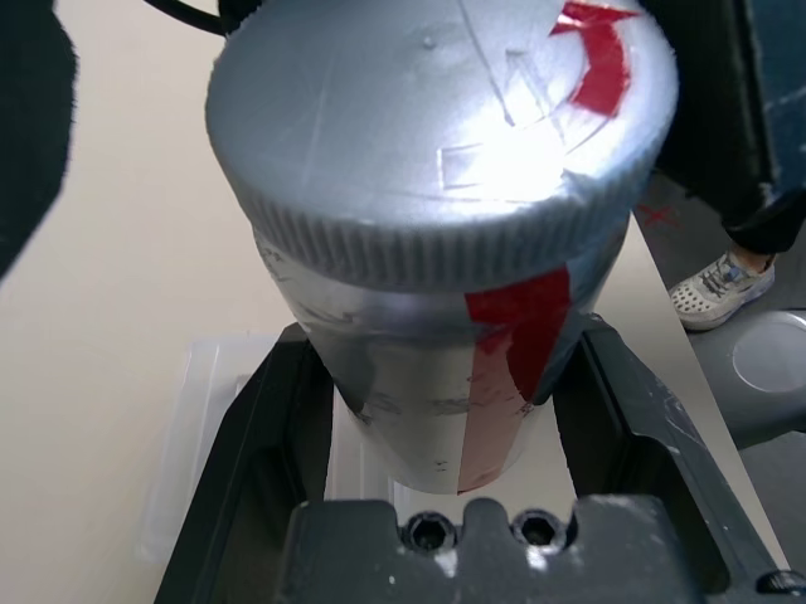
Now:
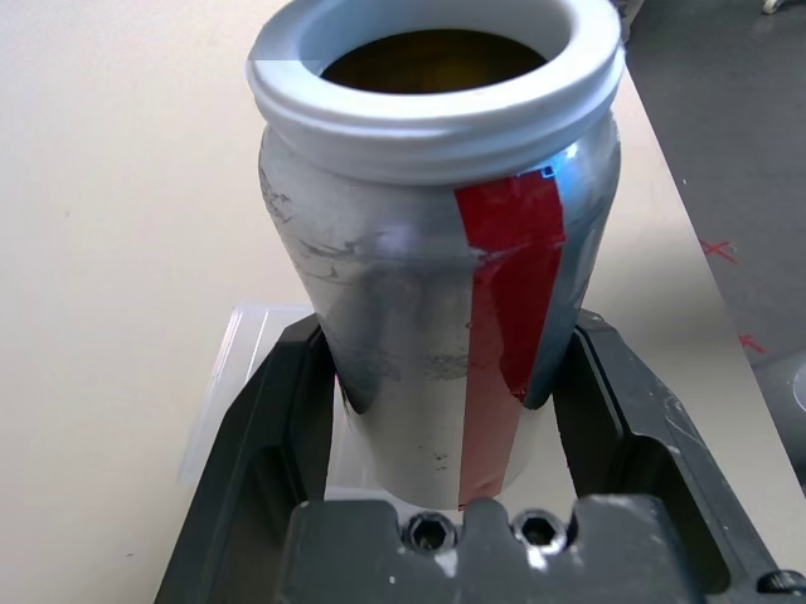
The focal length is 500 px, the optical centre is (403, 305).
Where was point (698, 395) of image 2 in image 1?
hidden
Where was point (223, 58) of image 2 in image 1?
[151, 62]
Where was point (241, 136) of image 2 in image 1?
[177, 147]
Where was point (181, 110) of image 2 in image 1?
[111, 121]
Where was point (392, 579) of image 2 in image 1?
on the gripper
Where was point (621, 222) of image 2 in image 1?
hidden
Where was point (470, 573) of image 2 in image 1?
on the gripper
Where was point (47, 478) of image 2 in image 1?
out of view
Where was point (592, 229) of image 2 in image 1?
on the gripper
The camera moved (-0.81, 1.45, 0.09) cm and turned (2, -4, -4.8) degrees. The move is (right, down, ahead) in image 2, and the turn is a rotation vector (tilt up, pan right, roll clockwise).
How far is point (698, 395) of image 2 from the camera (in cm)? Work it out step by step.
Match in image 1: hidden, so can't triangulate
Depth ≈ 25.3 cm
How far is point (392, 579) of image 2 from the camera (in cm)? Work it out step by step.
Match in image 1: it moves with the camera, so can't triangulate
Depth ≈ 6.2 cm
